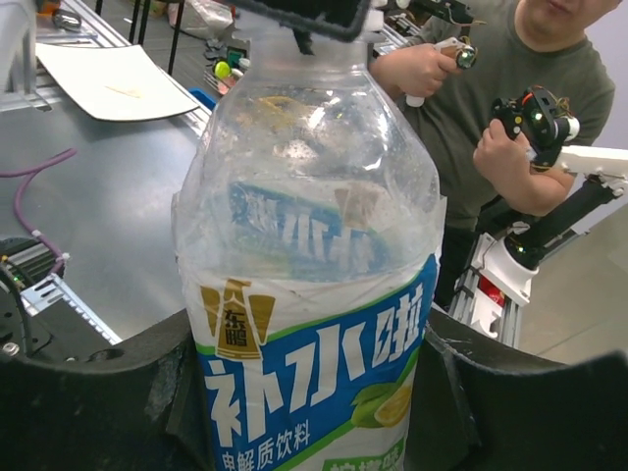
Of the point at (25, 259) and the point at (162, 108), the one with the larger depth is the point at (162, 108).
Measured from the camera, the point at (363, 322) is 0.082 metres away.
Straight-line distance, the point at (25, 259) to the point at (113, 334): 0.135 metres.
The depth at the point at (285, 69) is 0.090 metres.
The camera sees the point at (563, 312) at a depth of 1.421 metres.
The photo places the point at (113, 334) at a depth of 0.441 metres.
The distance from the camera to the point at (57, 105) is 0.628 metres.
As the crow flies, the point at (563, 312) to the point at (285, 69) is 1.654 metres.
